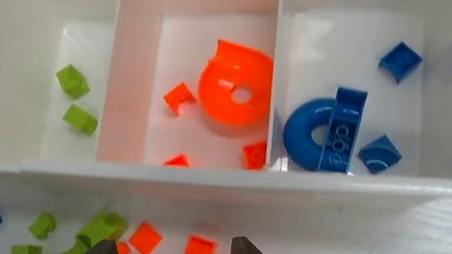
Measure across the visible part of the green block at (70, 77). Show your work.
Real size ≈ 2.2 cm
Endpoints: (64, 67), (81, 96)
Apparent size = √((81 - 64)² + (96 - 67)²) = 34 px
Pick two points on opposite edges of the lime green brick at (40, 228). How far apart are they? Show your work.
Real size ≈ 1.8 cm
Endpoints: (34, 236), (52, 216)
Apparent size = √((52 - 34)² + (236 - 216)²) = 27 px
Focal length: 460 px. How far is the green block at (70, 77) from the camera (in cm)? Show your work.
Distance = focal length · real size / apparent size = 460 · 2.2 / 34 = 29.8 cm
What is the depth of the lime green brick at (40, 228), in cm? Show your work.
Distance = focal length · real size / apparent size = 460 · 1.8 / 27 = 30.7 cm
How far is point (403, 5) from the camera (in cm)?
26.2
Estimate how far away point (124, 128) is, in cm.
25.8
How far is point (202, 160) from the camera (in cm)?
28.0
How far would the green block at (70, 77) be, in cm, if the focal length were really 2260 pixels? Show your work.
Distance = focal length · real size / apparent size = 2260 · 2.2 / 34 = 146.2 cm
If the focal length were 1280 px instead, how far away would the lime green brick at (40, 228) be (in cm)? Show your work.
Distance = focal length · real size / apparent size = 1280 · 1.8 / 27 = 85.3 cm
